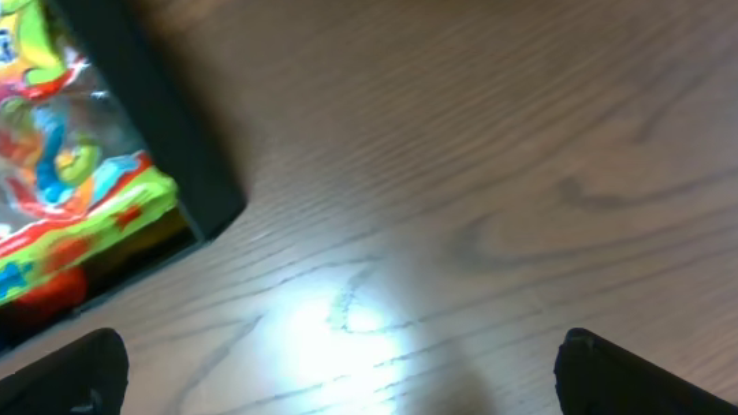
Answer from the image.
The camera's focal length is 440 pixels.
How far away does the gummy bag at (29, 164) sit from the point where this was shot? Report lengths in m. Roughly 0.178 m.
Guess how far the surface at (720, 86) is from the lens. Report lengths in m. Roughly 0.275 m.
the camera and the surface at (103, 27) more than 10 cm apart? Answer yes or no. Yes.
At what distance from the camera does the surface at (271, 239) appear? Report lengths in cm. Roughly 28.3 cm.
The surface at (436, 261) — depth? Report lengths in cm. Roughly 29.1 cm.
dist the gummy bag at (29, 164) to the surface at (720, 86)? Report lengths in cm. Roughly 37.0 cm.
